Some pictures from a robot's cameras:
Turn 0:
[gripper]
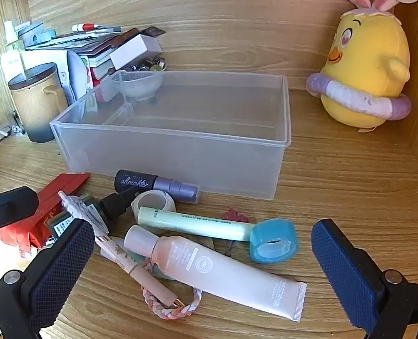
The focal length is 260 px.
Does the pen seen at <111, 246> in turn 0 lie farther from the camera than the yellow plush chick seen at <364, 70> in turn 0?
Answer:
no
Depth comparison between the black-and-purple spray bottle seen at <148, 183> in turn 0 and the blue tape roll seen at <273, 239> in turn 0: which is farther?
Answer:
It's the black-and-purple spray bottle.
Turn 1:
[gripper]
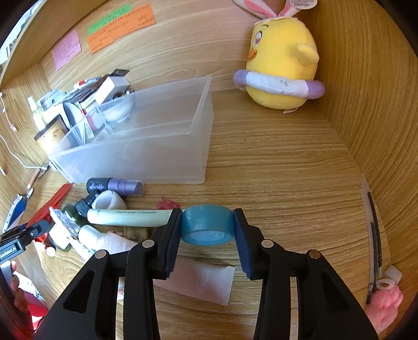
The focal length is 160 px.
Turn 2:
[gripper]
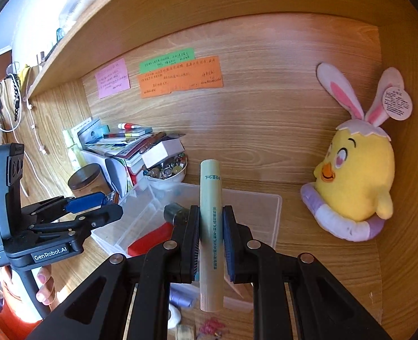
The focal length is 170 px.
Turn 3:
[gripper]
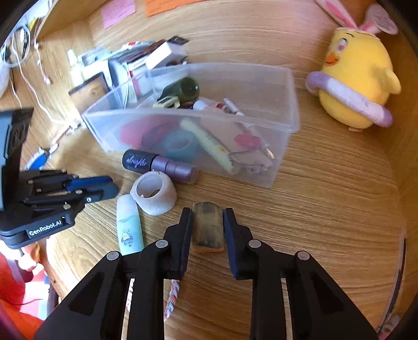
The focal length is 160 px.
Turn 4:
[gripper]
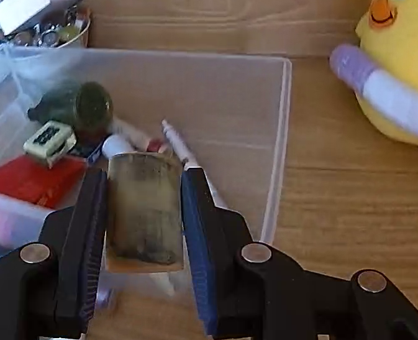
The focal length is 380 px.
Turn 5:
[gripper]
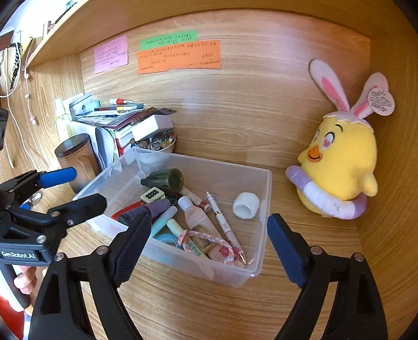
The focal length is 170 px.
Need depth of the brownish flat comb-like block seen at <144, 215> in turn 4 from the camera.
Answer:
I'd estimate 4.6 inches.
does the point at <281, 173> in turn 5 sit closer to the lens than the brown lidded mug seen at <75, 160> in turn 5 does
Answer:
no
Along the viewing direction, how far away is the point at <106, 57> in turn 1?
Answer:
Roughly 11.2 inches.
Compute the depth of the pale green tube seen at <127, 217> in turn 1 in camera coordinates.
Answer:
Close to 5.2 inches.
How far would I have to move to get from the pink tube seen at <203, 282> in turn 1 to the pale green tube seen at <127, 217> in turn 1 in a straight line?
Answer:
My estimate is 3.5 inches.
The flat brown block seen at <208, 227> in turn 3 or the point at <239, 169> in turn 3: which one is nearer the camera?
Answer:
Going with the flat brown block seen at <208, 227> in turn 3.
